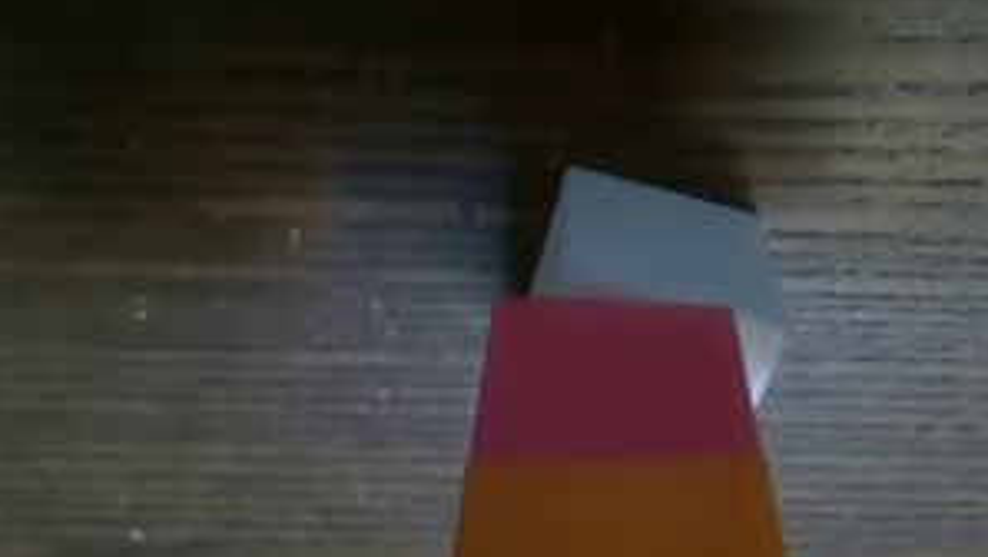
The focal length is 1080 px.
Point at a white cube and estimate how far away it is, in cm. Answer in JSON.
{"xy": [641, 243], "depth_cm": 12.3}
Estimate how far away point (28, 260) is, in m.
0.140
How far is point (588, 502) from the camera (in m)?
0.085
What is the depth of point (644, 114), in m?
0.131
